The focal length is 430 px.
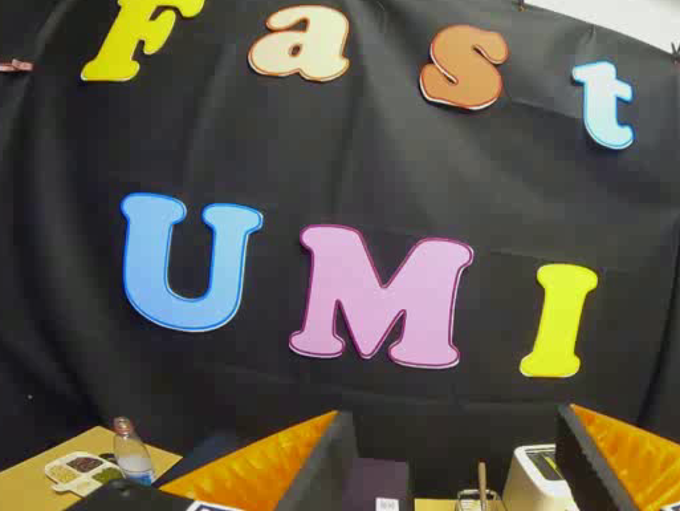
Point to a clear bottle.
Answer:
(133, 454)

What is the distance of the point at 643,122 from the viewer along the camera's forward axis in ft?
2.714

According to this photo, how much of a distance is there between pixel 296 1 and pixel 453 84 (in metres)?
0.464

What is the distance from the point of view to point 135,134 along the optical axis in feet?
2.926

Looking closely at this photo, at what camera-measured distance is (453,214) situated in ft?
2.806

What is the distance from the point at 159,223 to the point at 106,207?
0.165 m

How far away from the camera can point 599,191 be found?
84.1cm

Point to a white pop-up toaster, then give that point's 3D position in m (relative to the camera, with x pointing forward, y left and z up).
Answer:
[544, 493], at (0.563, -0.305, -0.483)

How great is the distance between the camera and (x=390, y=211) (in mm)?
862

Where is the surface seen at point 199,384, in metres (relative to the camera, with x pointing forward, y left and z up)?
(0.899, 0.338, -0.332)

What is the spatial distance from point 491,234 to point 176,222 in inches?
26.83

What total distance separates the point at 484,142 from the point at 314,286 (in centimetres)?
50.2

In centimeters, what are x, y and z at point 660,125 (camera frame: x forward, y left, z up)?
(82.3, -80.9, 38.4)

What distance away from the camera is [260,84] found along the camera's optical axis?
873 millimetres

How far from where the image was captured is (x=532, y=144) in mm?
847

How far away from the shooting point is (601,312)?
84.4 cm
